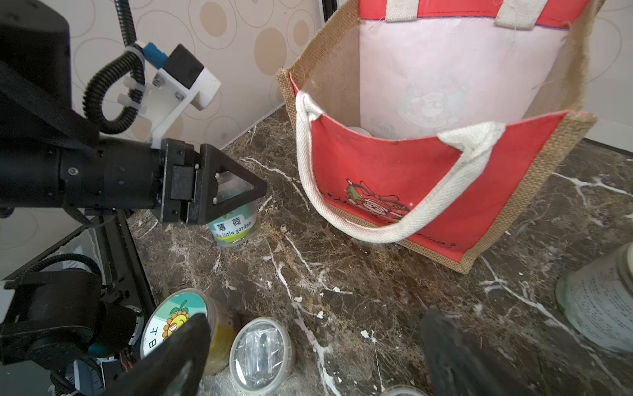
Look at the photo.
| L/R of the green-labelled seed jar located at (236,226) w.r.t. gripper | left |
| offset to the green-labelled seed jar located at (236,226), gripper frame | left: 0.080 m, down: 0.037 m, forward: 0.124 m |
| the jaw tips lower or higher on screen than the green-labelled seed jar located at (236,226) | lower |
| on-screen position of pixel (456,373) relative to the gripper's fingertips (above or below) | below |
